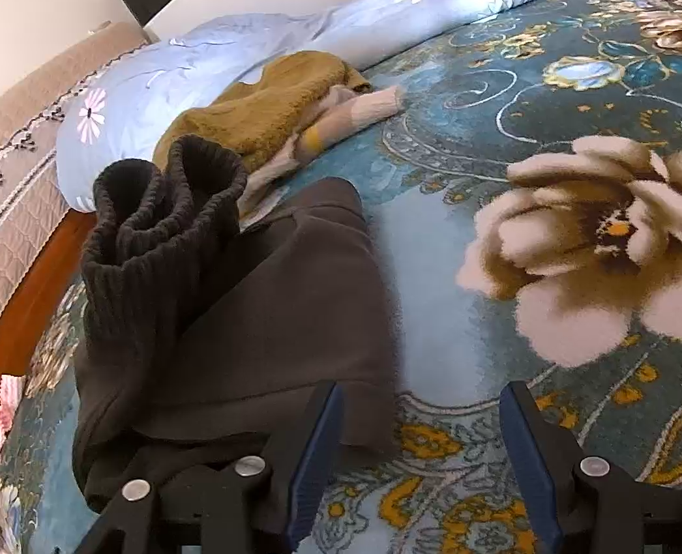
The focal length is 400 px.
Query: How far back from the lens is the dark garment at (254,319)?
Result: 18.1 centimetres
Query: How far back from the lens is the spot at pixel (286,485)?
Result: 7.2 centimetres
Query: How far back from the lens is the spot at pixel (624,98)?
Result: 21.4 centimetres
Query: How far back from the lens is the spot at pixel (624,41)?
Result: 26.5 centimetres
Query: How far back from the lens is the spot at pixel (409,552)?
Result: 13.0 centimetres
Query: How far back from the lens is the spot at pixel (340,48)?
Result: 61.2 centimetres
